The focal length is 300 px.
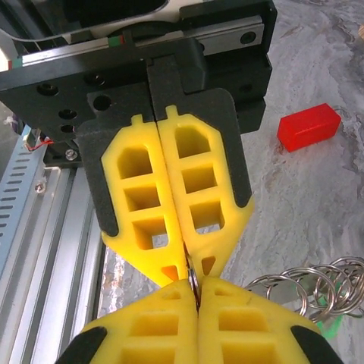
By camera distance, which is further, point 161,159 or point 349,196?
point 349,196

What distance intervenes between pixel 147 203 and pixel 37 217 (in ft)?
0.837

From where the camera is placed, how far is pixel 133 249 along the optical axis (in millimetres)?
97

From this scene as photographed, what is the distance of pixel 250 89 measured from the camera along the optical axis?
0.132 metres

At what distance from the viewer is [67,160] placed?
0.349m

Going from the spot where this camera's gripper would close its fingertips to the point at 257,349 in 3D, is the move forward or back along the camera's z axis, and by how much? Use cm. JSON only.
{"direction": "back", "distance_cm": 3.5}

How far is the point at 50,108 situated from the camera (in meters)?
0.111

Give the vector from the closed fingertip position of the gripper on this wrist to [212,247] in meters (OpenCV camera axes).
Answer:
(0.005, -0.014, 0.003)

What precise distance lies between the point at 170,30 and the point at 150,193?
5.8 cm

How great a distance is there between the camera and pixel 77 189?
1.100 ft

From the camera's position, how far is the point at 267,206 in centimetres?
29.6

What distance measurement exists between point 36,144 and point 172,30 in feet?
1.035

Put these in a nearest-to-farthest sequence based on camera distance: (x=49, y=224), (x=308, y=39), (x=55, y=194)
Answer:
(x=49, y=224) → (x=55, y=194) → (x=308, y=39)

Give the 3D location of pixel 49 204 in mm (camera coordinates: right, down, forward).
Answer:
(-144, 24, 326)

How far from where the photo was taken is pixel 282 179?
31.2cm

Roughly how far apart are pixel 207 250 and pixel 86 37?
8.4 centimetres

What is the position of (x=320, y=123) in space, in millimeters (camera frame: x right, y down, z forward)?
(149, -64, 313)

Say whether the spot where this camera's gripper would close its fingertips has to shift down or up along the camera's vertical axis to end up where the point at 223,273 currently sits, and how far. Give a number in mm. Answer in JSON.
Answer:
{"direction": "down", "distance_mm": 46}

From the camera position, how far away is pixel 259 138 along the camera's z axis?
348 millimetres

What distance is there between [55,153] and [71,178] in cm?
3.8

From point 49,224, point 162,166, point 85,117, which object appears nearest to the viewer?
point 162,166

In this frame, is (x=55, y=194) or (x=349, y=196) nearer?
(x=349, y=196)

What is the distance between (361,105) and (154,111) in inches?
14.24

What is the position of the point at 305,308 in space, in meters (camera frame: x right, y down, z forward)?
(0.087, 0.090, 0.205)

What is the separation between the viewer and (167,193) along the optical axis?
97 mm

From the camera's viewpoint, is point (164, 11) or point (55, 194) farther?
point (55, 194)

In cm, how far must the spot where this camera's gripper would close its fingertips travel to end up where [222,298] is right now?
1.8
